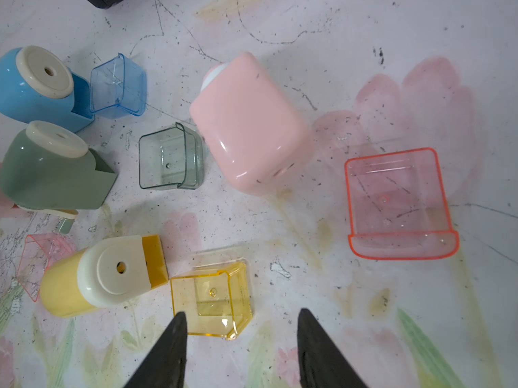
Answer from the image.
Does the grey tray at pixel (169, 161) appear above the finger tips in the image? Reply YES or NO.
YES.
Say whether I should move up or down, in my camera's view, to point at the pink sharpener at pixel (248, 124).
Should be up.
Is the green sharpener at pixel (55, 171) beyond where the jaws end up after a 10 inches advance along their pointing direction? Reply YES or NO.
NO
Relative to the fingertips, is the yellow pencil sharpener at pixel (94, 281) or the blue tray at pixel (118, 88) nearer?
Looks like the yellow pencil sharpener.
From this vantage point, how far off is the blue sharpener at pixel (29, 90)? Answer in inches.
It's about 9.0 inches away.
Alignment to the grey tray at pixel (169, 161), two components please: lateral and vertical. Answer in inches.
You'd go 3.1 inches to the left and 0.3 inches up.
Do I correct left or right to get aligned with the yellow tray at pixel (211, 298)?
Pretty sure it's left.
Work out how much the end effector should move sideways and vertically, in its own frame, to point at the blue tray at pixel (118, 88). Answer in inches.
To center the blue tray at pixel (118, 88) on the tool axis, the gripper moves 5.5 inches to the left and 2.8 inches up.
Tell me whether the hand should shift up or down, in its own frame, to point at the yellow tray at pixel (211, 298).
In the gripper's frame, pointing straight at the yellow tray at pixel (211, 298) requires the gripper to move down.
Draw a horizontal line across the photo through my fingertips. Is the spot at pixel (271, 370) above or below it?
In the photo, the spot at pixel (271, 370) is below the fingertips.
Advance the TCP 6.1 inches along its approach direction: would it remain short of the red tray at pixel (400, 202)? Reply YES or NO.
NO
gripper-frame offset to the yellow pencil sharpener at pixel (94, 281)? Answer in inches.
The fingertips will meet the yellow pencil sharpener at pixel (94, 281) after a gripper-frame move of 4.0 inches to the left, 1.3 inches down and 2.1 inches forward.
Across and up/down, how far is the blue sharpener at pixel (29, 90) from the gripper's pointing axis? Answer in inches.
The sideways and vertical offset from the gripper's axis to the blue sharpener at pixel (29, 90) is 8.4 inches to the left and 2.9 inches up.
